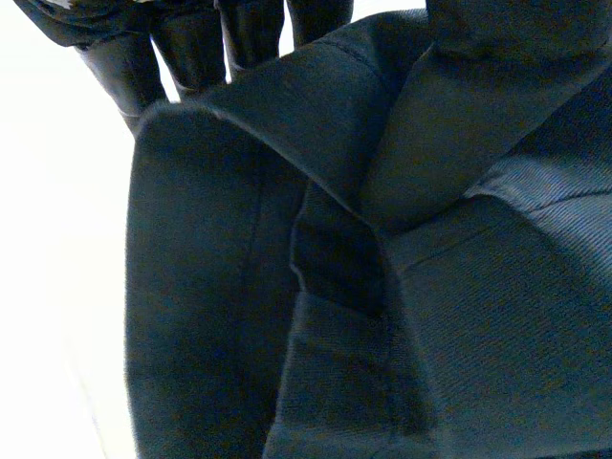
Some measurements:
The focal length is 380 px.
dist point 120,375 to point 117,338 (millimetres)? ~65 mm.
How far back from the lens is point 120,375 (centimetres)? ~65.2 cm.
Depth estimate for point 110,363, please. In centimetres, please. ~65.1 cm.
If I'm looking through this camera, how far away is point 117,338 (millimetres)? ~653 mm.
